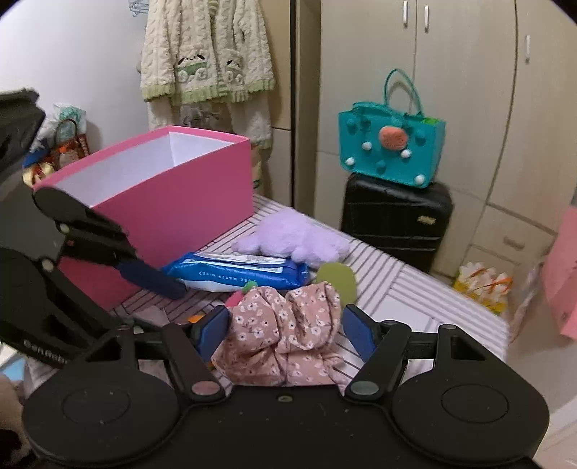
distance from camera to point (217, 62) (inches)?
32.8 inches.

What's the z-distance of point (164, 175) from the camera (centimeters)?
23.2 centimeters.

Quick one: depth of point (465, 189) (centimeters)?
77.9 centimeters.

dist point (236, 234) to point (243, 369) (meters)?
0.211 meters.

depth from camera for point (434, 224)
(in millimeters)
713 millimeters.

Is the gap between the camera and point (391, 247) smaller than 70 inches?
Yes.

